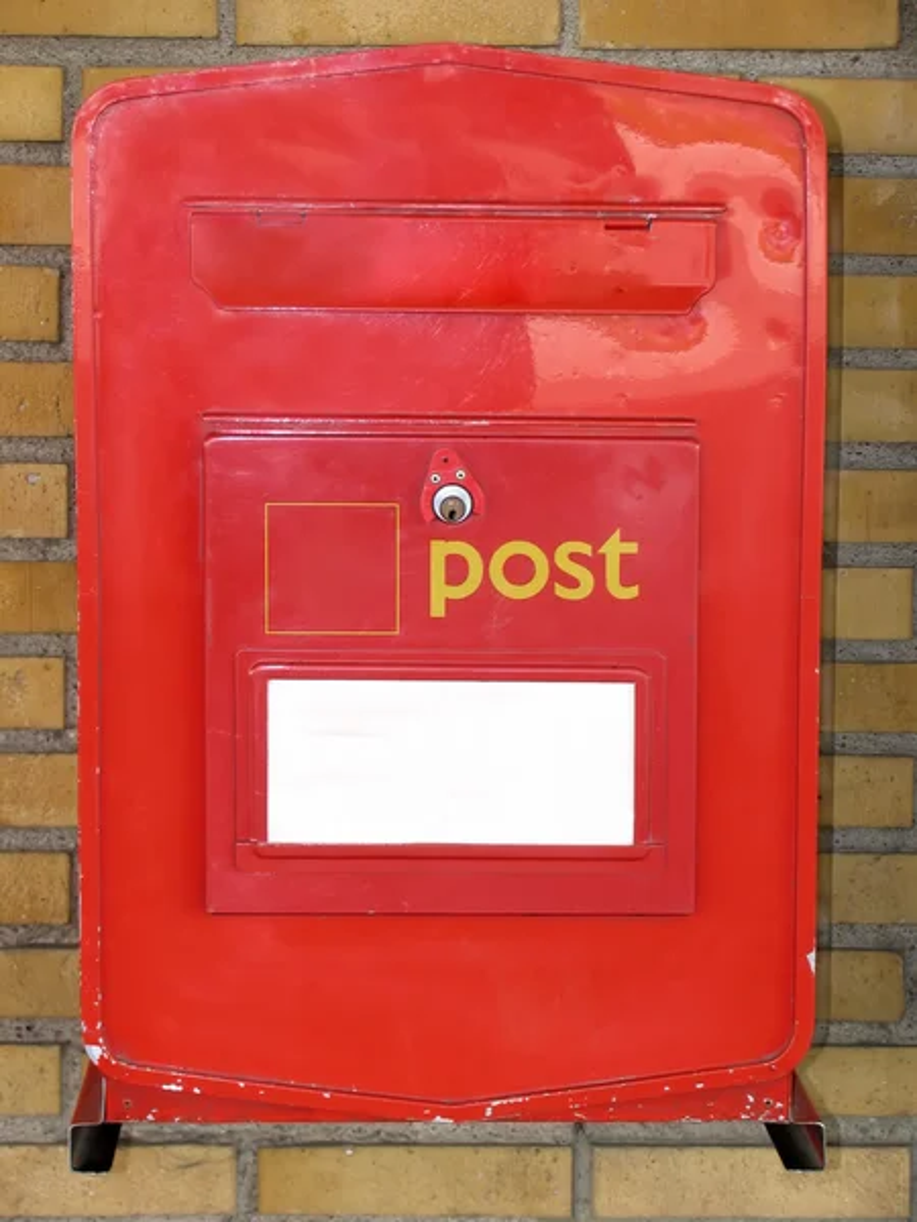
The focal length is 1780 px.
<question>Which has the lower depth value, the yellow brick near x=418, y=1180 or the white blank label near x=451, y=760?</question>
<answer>white blank label</answer>
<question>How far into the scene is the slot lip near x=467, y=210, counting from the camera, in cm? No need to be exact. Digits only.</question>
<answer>110</answer>
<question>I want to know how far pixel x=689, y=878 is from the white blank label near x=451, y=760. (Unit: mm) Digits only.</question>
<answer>170</answer>
